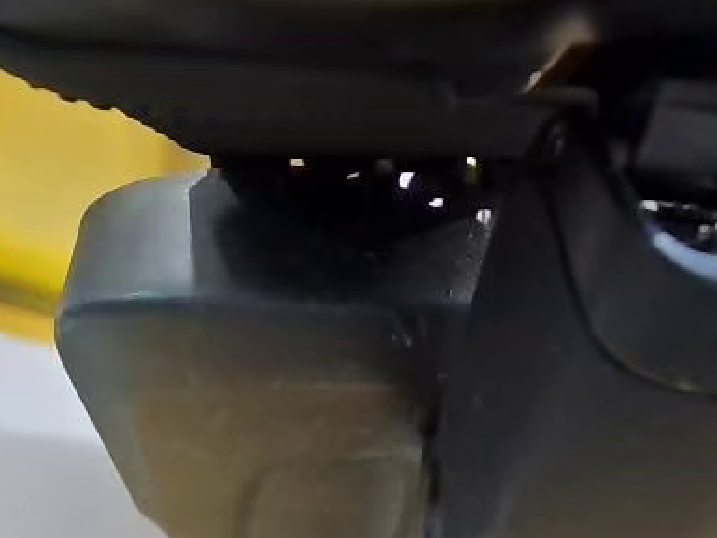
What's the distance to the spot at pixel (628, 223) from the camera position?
Depth: 5.8 cm.
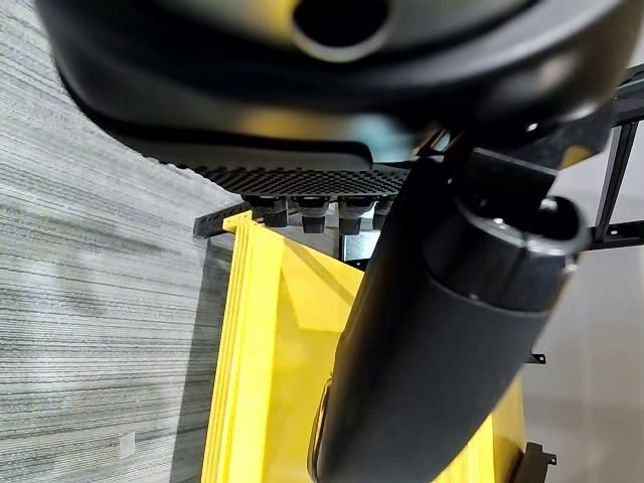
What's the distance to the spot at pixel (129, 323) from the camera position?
Depth: 57.9 cm.
